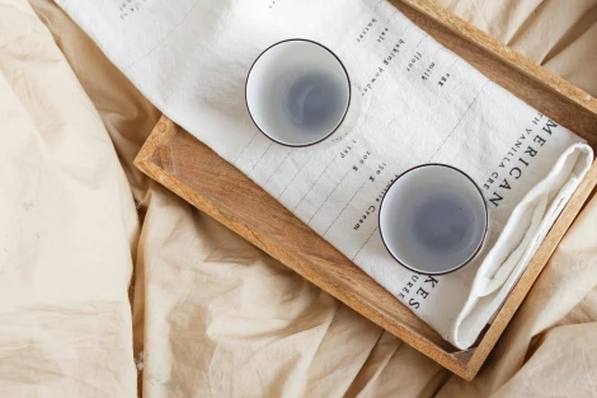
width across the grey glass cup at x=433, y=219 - 3.3 inches.
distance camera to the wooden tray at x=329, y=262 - 39.1 inches.
